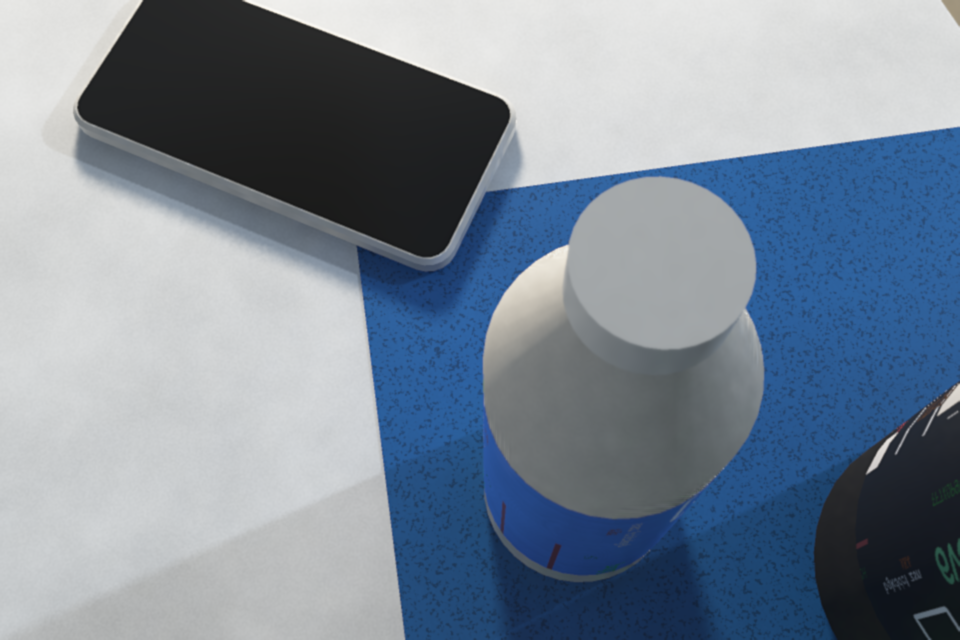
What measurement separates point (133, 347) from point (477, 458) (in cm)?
11.6

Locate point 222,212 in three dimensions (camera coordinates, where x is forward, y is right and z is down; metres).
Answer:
(0.372, -0.086, -0.036)

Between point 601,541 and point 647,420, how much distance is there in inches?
2.72

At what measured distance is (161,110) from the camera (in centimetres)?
37.5

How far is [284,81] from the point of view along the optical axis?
37.9 cm

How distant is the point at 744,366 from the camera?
20.9cm

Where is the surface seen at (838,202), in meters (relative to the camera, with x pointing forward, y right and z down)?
(0.371, 0.120, -0.039)

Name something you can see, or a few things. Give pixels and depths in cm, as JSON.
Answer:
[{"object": "phone", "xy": [301, 123], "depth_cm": 37.3}]

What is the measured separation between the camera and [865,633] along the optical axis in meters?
0.299

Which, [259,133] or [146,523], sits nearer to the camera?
[146,523]

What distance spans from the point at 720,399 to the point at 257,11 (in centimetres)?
25.4

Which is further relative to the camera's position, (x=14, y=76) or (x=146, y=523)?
(x=14, y=76)

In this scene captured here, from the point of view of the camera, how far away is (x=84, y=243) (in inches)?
14.49

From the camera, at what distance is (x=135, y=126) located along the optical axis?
373mm

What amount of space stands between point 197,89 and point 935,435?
0.850ft

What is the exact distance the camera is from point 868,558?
28.3 cm

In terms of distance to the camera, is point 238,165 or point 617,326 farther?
point 238,165

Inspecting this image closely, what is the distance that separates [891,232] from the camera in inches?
14.46
